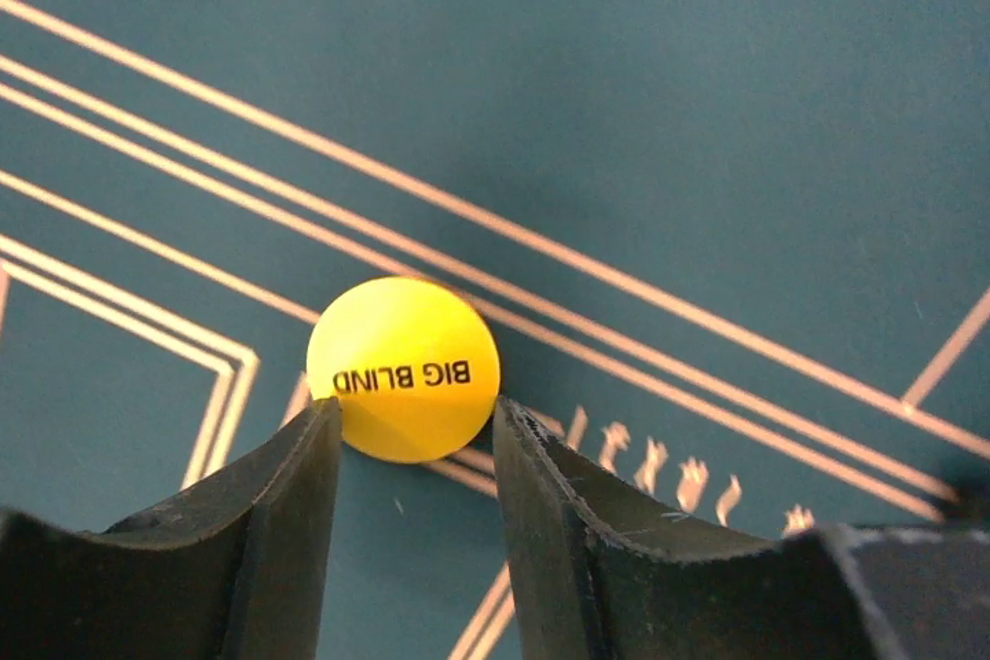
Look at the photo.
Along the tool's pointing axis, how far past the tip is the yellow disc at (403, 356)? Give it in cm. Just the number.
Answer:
0.9
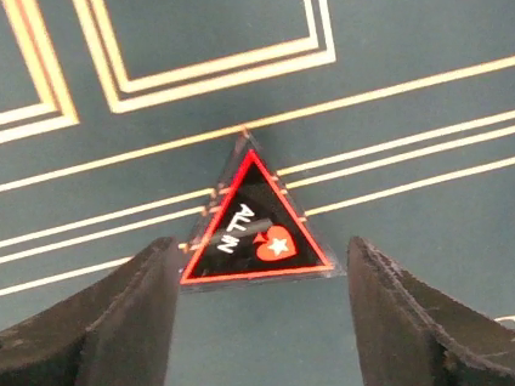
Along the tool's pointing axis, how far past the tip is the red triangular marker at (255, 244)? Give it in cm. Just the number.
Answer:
3.8
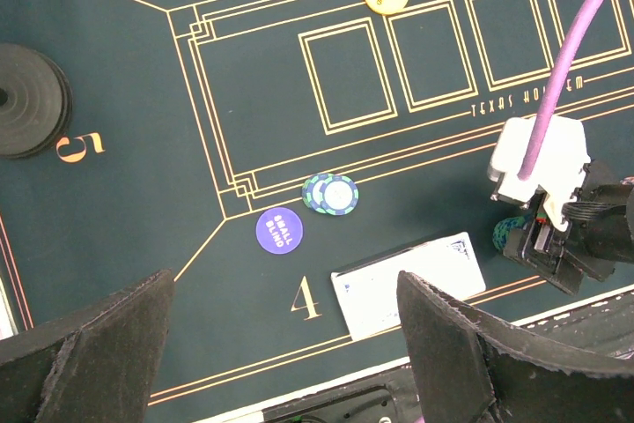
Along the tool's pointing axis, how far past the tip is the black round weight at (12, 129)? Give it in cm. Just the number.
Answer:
21.6
